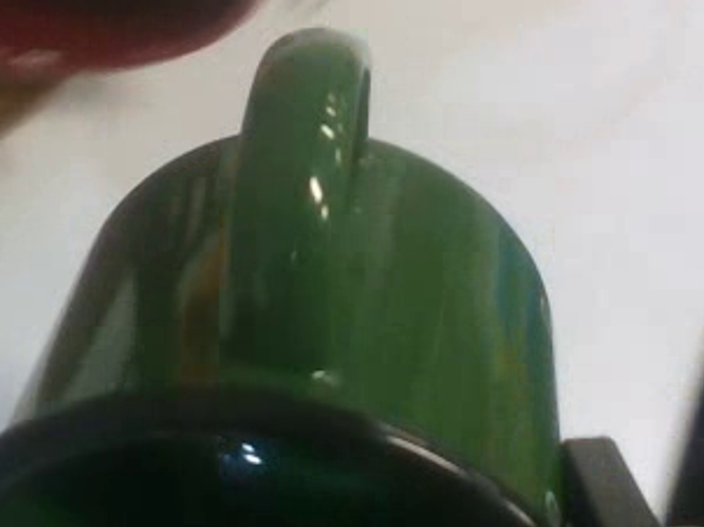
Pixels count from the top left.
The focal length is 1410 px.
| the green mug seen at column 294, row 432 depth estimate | 13 centimetres |
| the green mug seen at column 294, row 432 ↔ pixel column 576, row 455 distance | 5 centimetres |
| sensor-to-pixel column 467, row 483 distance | 14 centimetres |
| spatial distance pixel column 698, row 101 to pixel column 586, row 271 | 7 centimetres |
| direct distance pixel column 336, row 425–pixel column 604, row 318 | 31 centimetres |
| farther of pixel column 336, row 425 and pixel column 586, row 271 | pixel column 586, row 271 |
